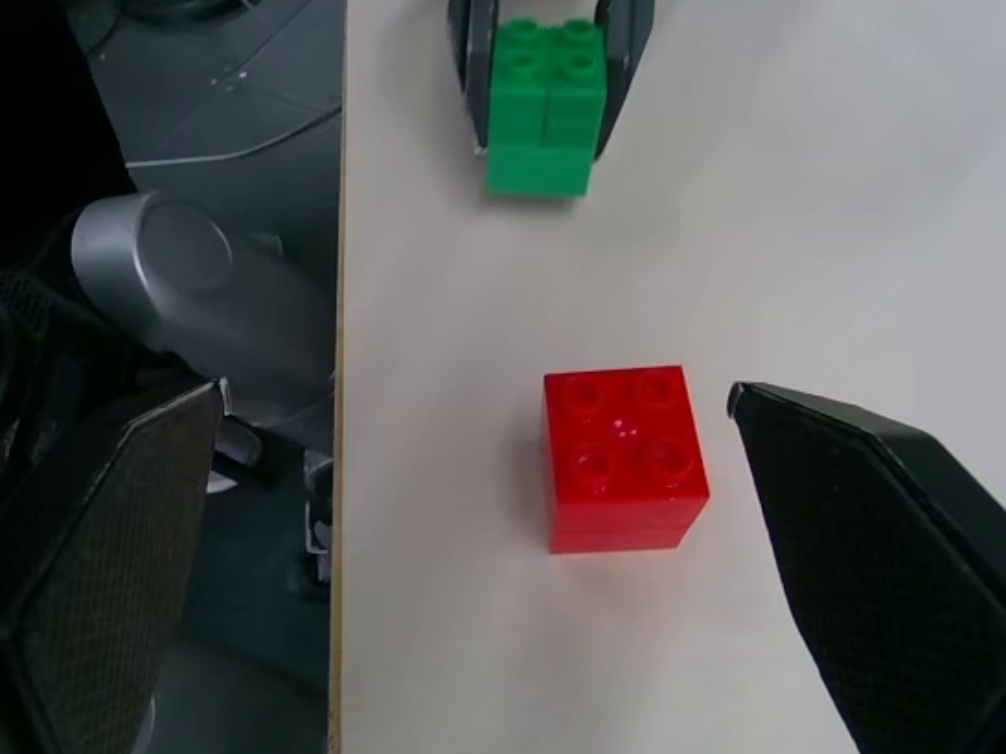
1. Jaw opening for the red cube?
3.1 centimetres.
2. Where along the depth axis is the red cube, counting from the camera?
14.8 centimetres.
